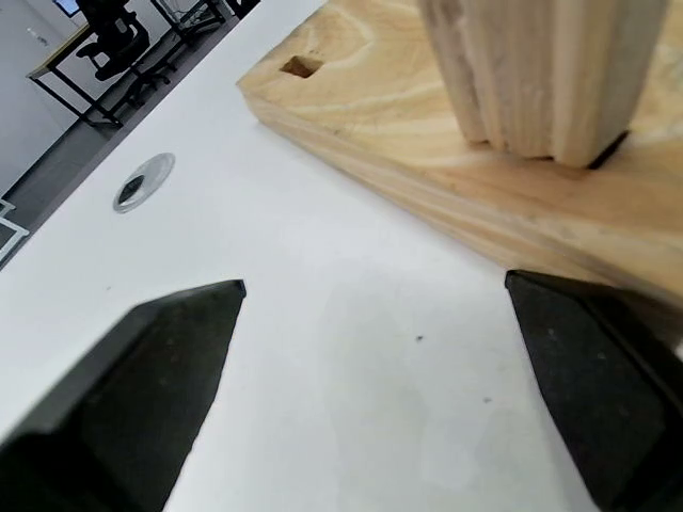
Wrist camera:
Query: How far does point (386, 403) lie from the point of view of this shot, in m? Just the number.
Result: 0.104
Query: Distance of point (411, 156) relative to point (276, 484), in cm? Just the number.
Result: 11.8
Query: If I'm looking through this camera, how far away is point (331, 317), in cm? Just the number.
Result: 12.9
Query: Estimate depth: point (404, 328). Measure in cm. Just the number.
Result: 11.4
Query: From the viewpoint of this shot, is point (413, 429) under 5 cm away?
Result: No.
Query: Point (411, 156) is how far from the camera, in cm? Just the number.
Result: 11.2
